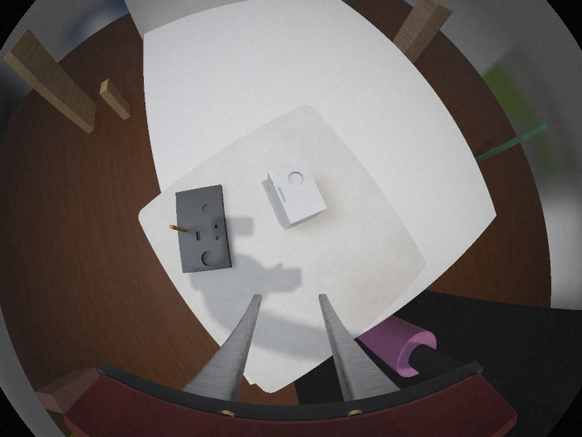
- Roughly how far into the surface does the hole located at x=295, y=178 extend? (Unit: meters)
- 0.006 m
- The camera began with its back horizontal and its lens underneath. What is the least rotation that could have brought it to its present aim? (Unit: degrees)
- 11 degrees
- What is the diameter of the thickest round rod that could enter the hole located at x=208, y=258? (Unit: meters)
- 0.020 m
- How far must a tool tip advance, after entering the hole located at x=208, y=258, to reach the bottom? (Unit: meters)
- 0.008 m
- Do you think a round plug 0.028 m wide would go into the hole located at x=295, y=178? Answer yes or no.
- no
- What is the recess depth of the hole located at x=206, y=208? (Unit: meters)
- 0.003 m
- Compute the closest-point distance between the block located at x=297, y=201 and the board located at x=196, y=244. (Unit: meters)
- 0.063 m
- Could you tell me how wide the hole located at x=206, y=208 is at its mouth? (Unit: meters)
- 0.011 m
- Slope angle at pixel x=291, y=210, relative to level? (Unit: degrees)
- 1 degree
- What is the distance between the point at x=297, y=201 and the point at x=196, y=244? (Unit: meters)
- 0.147 m
